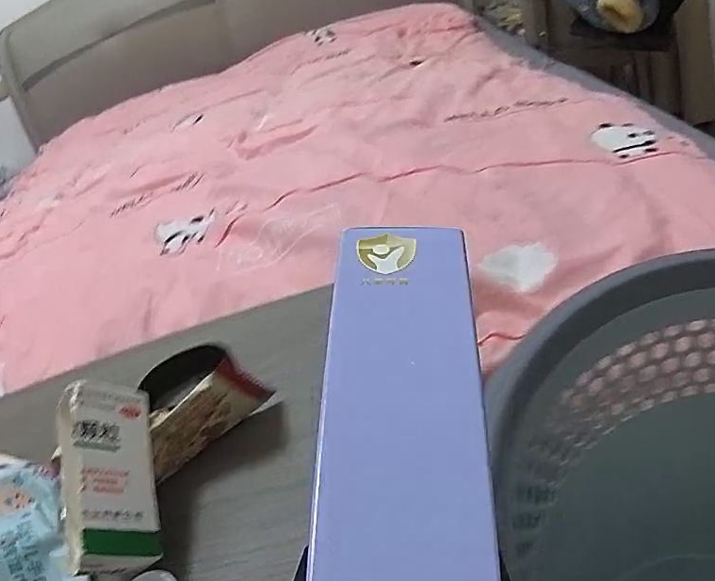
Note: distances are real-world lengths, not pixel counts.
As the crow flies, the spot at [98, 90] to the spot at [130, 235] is 67.0 in.
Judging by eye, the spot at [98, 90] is 82.4 in from the camera.
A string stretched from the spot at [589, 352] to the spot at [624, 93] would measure 36.9 in.
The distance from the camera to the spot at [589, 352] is 10.0 in.
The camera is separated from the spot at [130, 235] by 29.9 in.
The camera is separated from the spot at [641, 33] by 50.4 in.
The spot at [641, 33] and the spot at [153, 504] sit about 60.8 in from each other.
